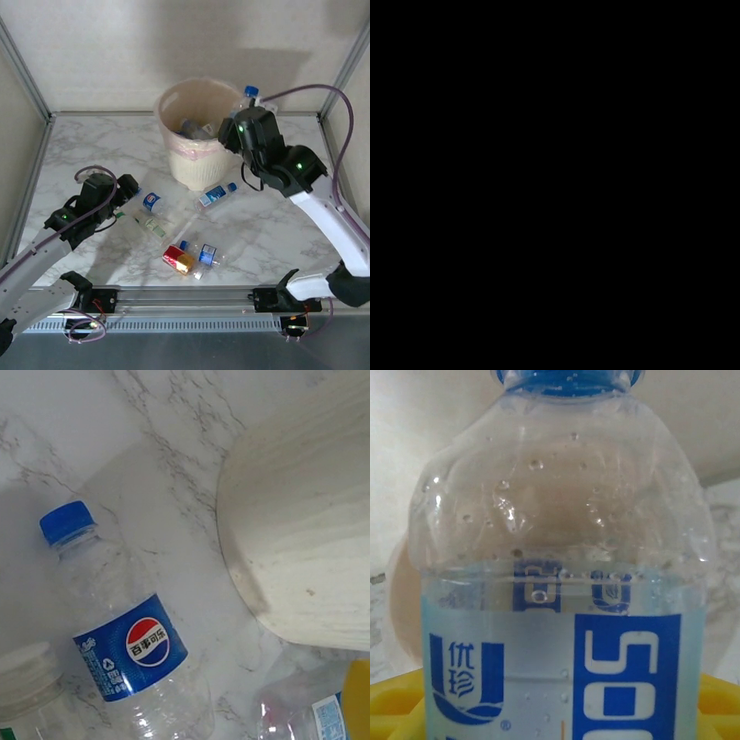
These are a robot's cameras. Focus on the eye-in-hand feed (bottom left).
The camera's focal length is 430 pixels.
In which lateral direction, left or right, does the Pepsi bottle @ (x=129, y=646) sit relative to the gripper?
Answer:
left
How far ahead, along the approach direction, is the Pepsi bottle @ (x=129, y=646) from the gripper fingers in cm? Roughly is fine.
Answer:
11
